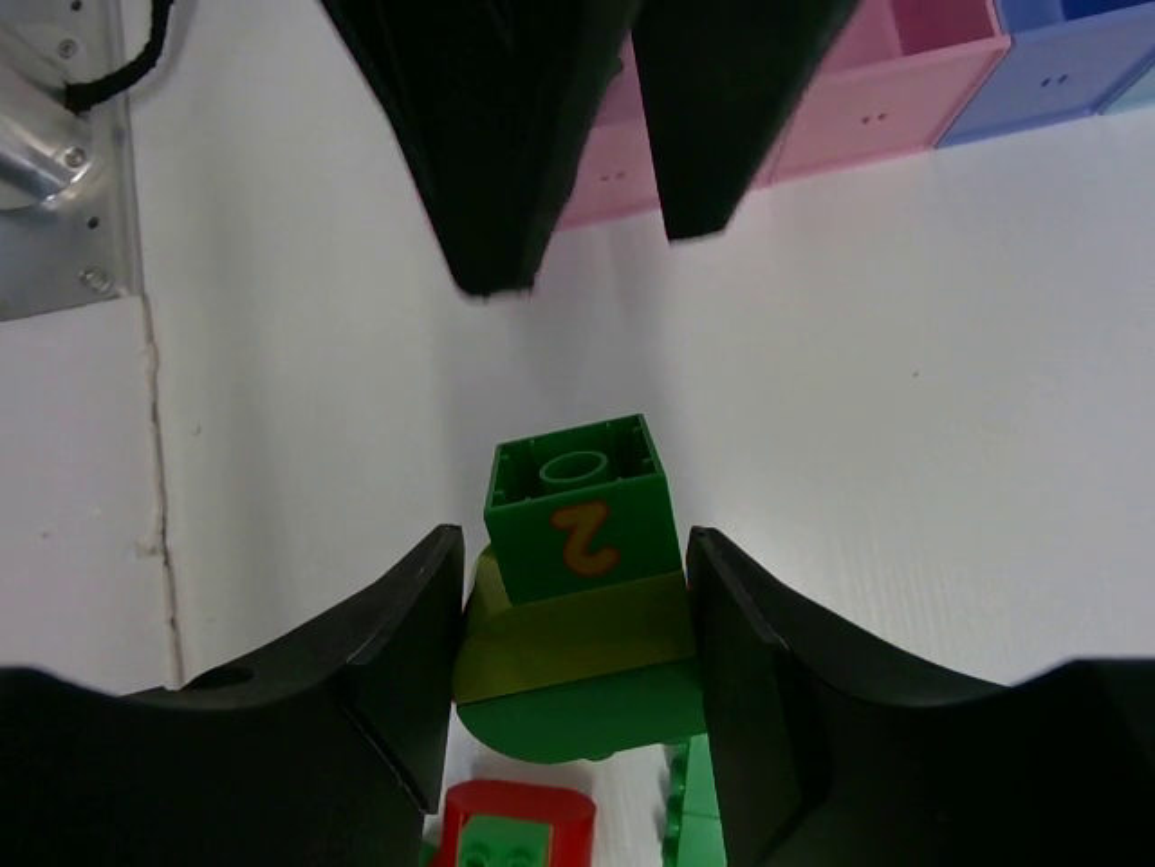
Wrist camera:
What's the distance from my viewpoint to the green brick at x=580, y=515, in millimeters? Return JSON.
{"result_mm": 119}

width of the green brick at x=580, y=515, in millimeters? Return JSON.
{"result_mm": 30}

